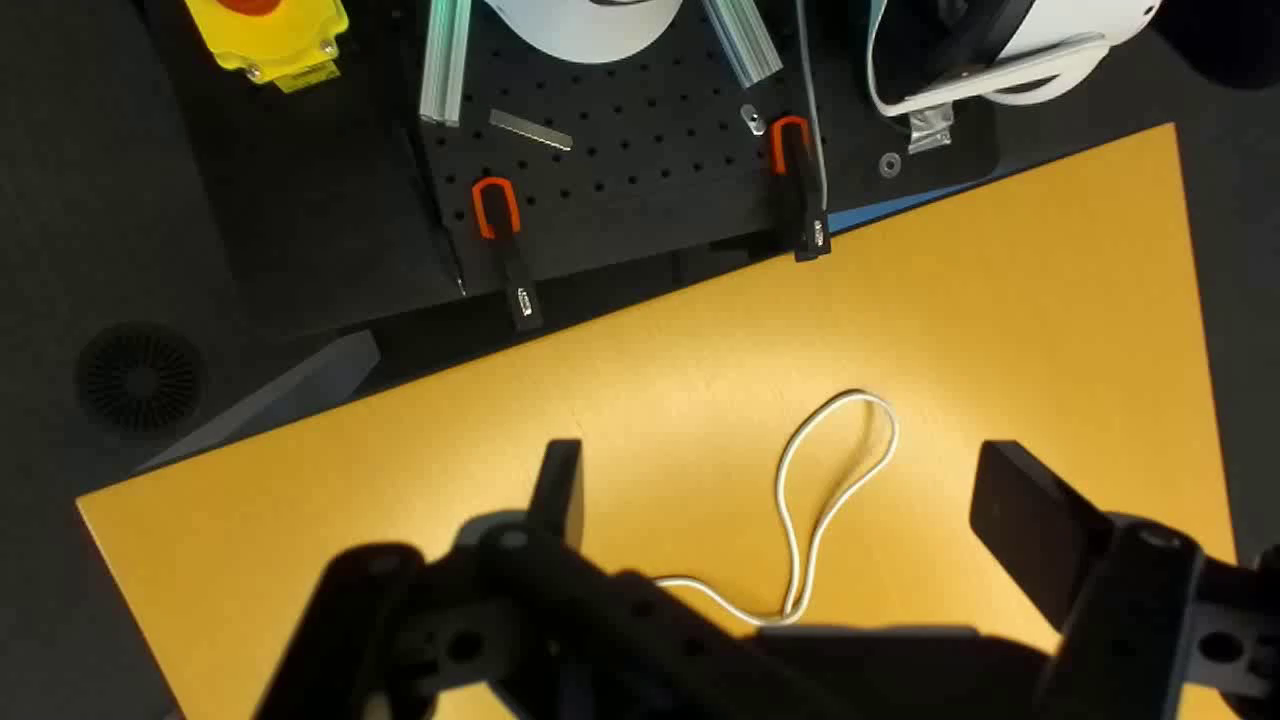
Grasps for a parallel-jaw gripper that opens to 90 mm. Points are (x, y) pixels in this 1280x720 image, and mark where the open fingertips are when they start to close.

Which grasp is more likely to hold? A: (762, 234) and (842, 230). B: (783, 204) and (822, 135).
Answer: A

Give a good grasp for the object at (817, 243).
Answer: [[773, 189], [833, 187]]

